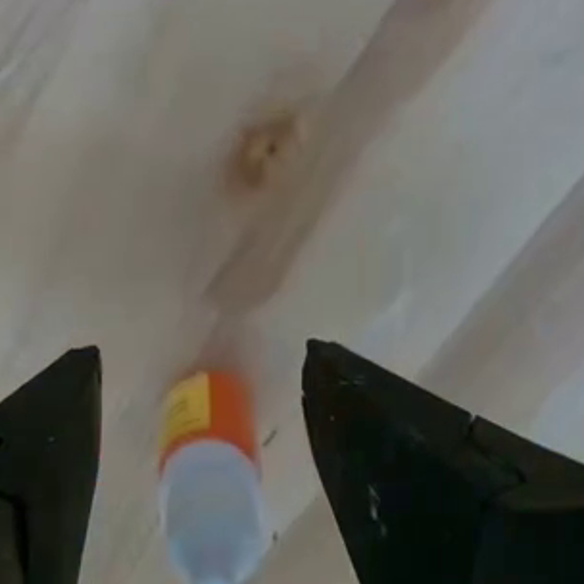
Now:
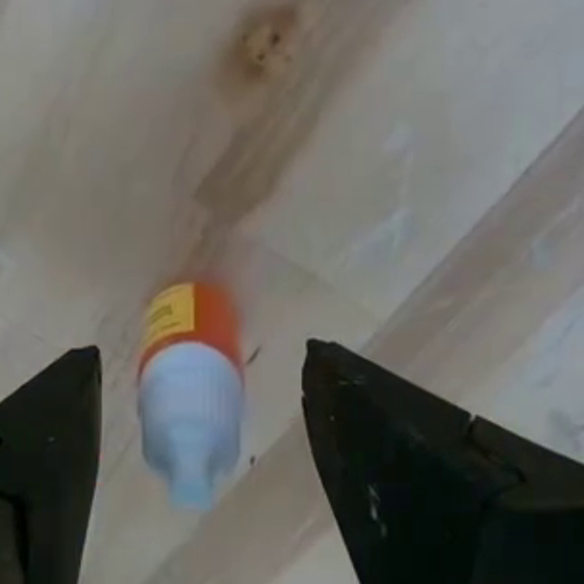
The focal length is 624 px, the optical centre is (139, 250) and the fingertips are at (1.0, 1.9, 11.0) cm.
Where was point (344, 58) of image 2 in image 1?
[341, 158]
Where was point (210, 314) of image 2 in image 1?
[223, 409]
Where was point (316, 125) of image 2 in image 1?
[316, 223]
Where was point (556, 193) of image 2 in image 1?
[550, 272]
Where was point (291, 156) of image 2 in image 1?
[295, 251]
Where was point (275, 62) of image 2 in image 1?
[274, 168]
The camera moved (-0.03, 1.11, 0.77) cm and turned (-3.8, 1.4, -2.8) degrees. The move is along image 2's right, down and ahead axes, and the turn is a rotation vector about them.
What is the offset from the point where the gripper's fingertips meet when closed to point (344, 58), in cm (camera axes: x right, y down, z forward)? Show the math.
Match in image 1: (341, 158)
Lens distortion: small
With the camera's turn undone = (341, 158) rotated by (3.8, -1.4, 2.8) degrees = (332, 126)
Disparity in y = 126 - 58 = 68 px
Pixels from centre = 126 - 250 = -124 px
Depth = (focal length · move down - pixels from centre · move ahead) / disparity = (624 · 1.11 - (-124) · 0.77) / 68 = (692.64 - (-95.48)) / 68 = 788.12 / 68 = 11.6 cm
Right of the camera = (x - centre x) · depth / focal length = (344 - 139) · 11.6 / 624 = 3.8 cm
Down from the camera = (y - centre y) · depth / focal length = (58 - 250) · 11.6 / 624 = -3.6 cm
Offset = (right, down, depth) - fingertips = (3.8, -3.6, 11.6) - (1.0, 1.9, 11.0) = (2.8, -5.5, 0.6) cm
Between the fingers? no
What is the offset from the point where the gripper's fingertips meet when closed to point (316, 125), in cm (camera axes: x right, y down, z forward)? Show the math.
Match in image 1: (316, 223)
Lens distortion: small
With the camera's turn undone = (316, 223) rotated by (3.8, -1.4, 2.8) degrees = (303, 190)
Disparity in y = 190 - 125 = 65 px
Pixels from centre = 190 - 250 = -60 px
Depth = (focal length · move down - pixels from centre · move ahead) / disparity = (624 · 1.11 - (-60) · 0.77) / 65 = (692.64 - (-46.2)) / 65 = 738.84 / 65 = 11.4 cm
Right of the camera = (x - centre x) · depth / focal length = (316 - 139) · 11.4 / 624 = 3.2 cm
Down from the camera = (y - centre y) · depth / focal length = (125 - 250) · 11.4 / 624 = -2.3 cm
Offset = (right, down, depth) - fingertips = (3.2, -2.3, 11.4) - (1.0, 1.9, 11.0) = (2.2, -4.2, 0.4) cm
Between the fingers? no
